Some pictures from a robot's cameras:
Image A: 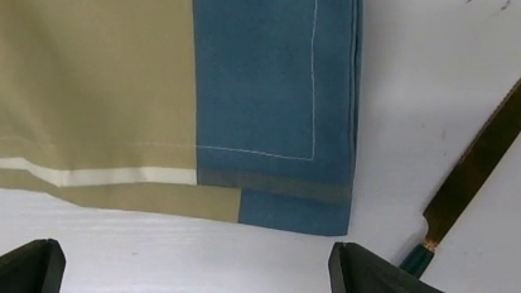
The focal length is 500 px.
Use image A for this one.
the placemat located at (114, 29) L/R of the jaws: Left.
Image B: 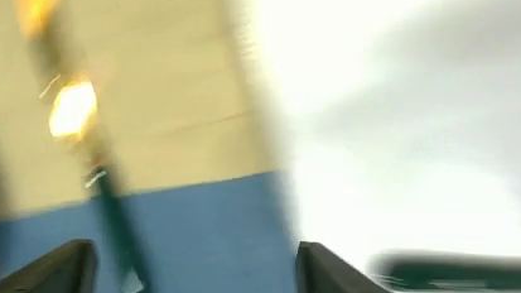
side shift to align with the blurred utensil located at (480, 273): Right 0.131 m.
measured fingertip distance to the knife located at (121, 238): 0.125 m.
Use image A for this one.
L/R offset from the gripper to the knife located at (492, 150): Right 0.144 m.
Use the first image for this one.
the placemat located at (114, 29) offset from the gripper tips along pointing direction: 0.138 m.
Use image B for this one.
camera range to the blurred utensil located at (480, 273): 0.231 m.
